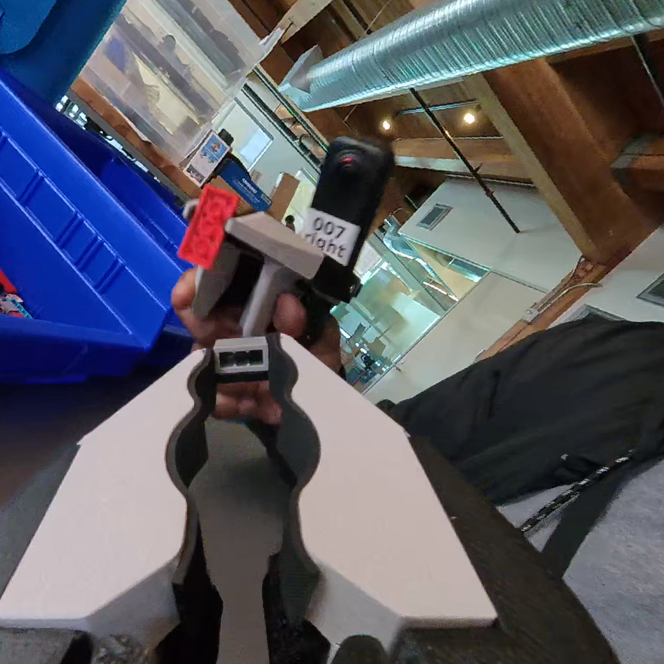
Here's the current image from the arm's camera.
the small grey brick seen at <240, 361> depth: 14 cm
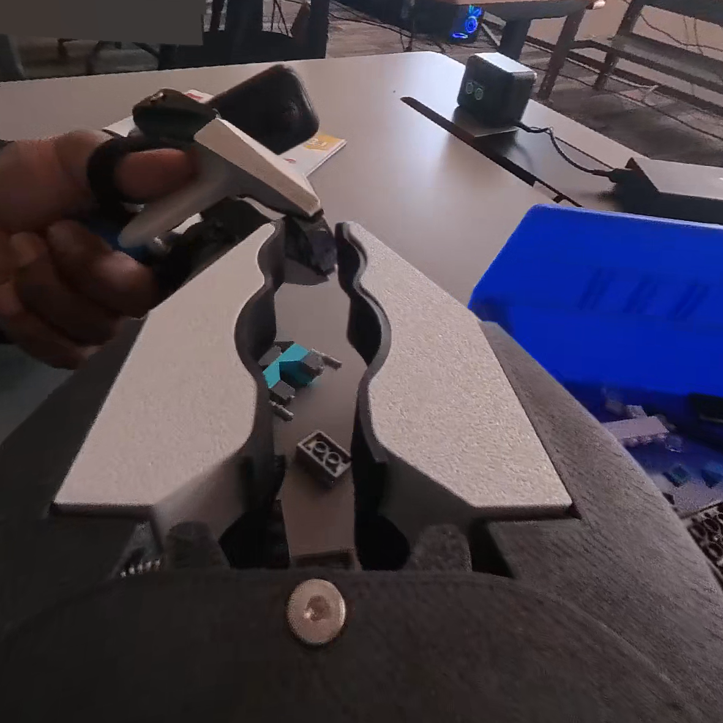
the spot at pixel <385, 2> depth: 117 cm
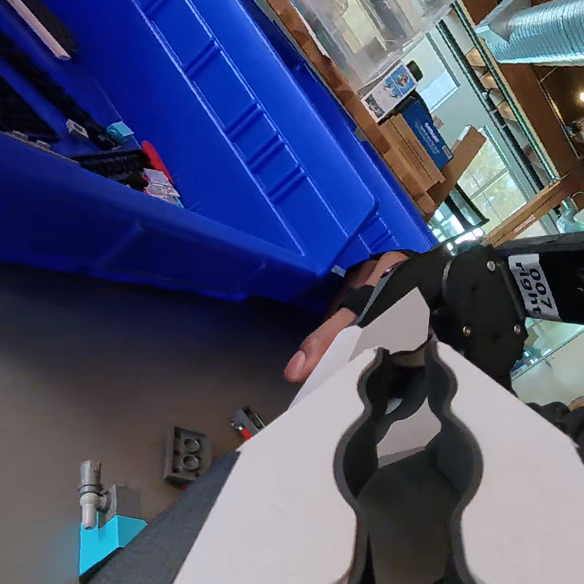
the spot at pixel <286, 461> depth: 9 cm
